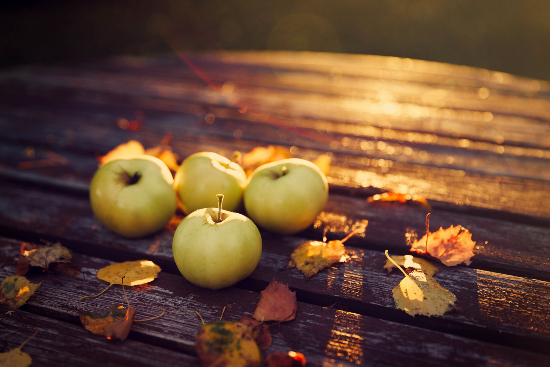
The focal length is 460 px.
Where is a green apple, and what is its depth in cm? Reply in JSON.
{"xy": [216, 247], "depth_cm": 34.5}
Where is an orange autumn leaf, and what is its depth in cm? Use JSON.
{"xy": [398, 198], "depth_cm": 47.8}
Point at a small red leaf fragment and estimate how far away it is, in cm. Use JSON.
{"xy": [276, 304], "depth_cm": 34.5}
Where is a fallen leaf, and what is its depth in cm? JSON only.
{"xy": [128, 273], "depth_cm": 37.5}
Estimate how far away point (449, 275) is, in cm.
37.6
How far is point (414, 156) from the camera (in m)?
0.569
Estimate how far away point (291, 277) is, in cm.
37.7
